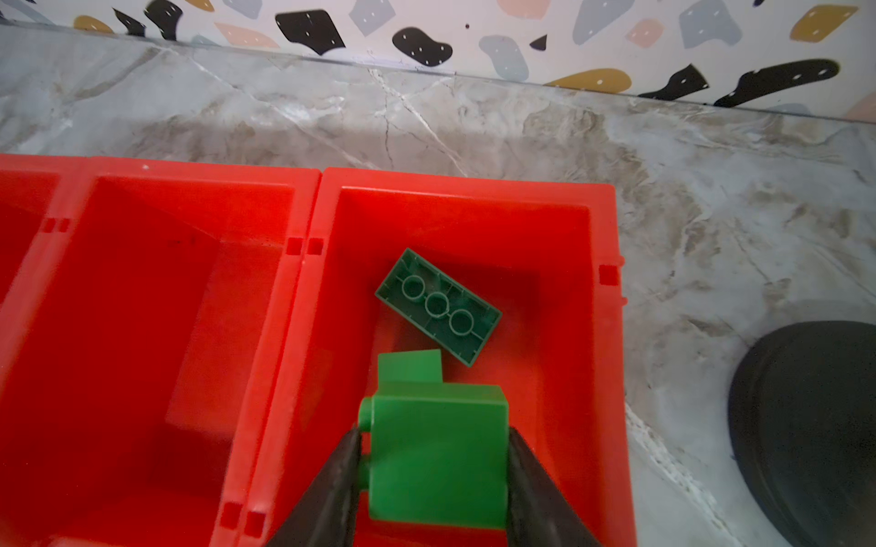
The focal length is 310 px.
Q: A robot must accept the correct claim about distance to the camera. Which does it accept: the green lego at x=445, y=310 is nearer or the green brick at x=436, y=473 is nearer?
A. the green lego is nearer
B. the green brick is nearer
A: B.
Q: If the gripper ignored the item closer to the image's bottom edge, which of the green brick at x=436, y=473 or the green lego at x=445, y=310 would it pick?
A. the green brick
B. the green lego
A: B.
